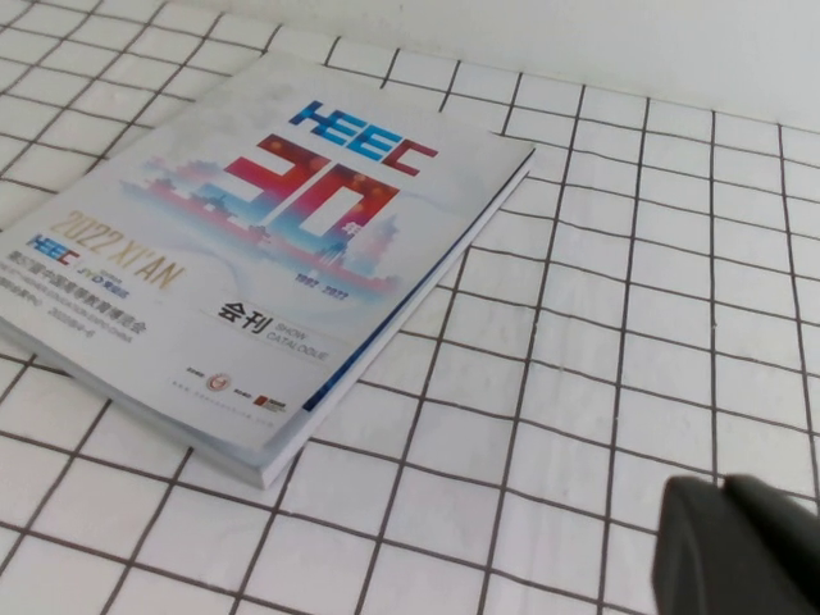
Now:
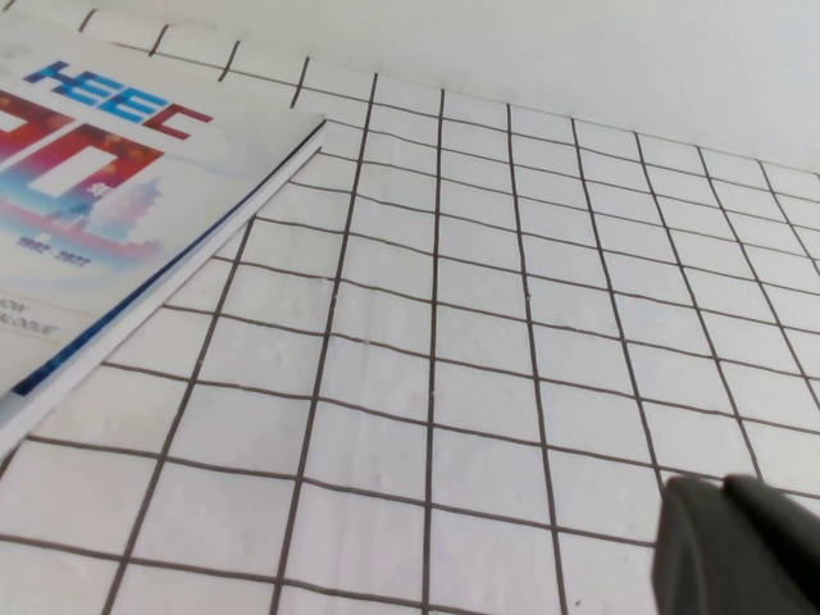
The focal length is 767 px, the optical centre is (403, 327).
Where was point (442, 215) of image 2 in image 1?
[637, 240]
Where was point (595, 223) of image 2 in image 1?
[791, 245]
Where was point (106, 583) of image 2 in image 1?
[367, 557]
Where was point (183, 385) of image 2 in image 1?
[416, 401]
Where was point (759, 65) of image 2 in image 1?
out of view
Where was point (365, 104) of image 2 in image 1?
[572, 120]
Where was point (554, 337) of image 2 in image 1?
[735, 368]
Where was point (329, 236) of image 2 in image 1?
[533, 264]
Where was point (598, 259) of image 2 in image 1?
[790, 285]
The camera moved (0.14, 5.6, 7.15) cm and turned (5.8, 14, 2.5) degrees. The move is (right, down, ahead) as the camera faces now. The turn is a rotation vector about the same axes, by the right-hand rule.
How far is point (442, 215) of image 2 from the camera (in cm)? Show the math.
Same point in image 1: (637, 240)
Lens distortion: small
Without the rotation = (637, 240) rotated by (-5.8, -14, -2.5) degrees = (440, 315)
Parallax in y = 315 − 215 = 100 px
Pixels from centre = 315 − 327 = -12 px
Depth = (focal length × move down − pixels from centre × move ahead) / parallax = (767 × 5.6 − (-12) × 7.15) / 100 = (4295.2 − (-85.8)) / 100 = 4381 / 100 = 43.8 cm
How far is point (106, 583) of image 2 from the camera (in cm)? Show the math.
Same point in image 1: (367, 557)
Lens distortion: small
Without the rotation = (367, 557) rotated by (-5.8, -14, -2.5) degrees = (181, 663)
Parallax in y = 663 − 583 = 80 px
Pixels from centre = 663 − 327 = 336 px
Depth = (focal length × move down − pixels from centre × move ahead) / parallax = (767 × 5.6 − 336 × 7.15) / 80 = (4295.2 − 2402.4) / 80 = 1892.8 / 80 = 23.7 cm
